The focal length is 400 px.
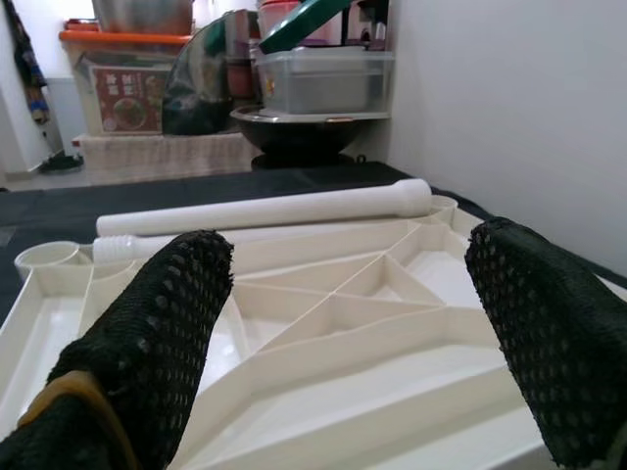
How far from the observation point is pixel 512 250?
0.261 feet

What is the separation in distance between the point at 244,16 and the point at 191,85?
0.262 meters

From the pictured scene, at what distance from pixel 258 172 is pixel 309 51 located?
0.297 meters

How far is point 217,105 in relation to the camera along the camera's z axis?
123.8 cm

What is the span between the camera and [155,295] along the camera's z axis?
0.068 metres

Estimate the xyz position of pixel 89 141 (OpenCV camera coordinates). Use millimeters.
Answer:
(-640, -245, 1125)

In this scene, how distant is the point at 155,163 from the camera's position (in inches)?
46.88

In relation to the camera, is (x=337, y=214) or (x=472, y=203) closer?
(x=337, y=214)

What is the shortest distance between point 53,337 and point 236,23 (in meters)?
1.115

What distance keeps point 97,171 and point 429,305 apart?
44.64 inches

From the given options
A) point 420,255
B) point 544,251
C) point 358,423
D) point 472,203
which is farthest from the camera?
point 472,203

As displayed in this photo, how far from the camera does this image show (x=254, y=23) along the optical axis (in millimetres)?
1196

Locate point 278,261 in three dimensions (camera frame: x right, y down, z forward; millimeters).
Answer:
(-37, 36, 417)

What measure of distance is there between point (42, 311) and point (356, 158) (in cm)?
83.1

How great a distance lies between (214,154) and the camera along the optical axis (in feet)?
4.022

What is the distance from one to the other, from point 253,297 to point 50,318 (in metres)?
0.172

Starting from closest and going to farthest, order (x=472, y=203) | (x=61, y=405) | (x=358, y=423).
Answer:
(x=61, y=405) < (x=358, y=423) < (x=472, y=203)

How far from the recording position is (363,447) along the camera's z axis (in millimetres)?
216

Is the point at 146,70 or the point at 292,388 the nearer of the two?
the point at 292,388

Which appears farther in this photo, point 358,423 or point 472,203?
point 472,203

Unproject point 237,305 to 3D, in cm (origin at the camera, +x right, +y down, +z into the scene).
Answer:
(-6.6, 6.7, 34.3)

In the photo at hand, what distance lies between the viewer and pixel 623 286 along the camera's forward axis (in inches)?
17.05

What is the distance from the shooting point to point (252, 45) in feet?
3.974
